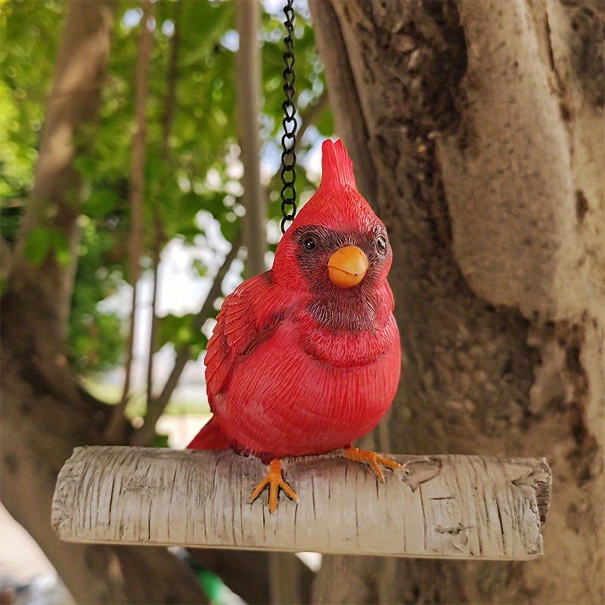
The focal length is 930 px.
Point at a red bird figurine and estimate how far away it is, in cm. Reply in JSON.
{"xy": [309, 339], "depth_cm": 33.4}
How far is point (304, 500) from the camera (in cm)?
36.0
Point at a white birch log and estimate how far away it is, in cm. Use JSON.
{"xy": [321, 511], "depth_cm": 35.9}
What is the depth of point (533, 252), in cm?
42.1
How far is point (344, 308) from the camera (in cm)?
33.4
